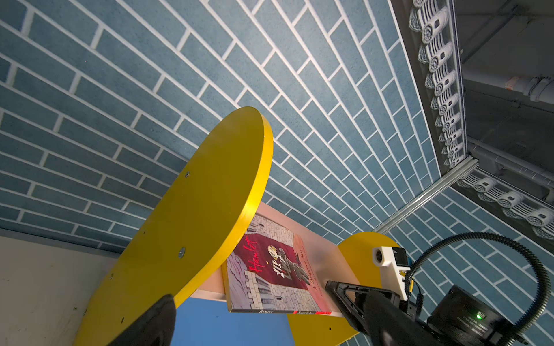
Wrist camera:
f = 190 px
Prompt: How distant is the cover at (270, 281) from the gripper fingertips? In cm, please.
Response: approx 14.7cm

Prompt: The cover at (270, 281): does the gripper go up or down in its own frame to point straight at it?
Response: down

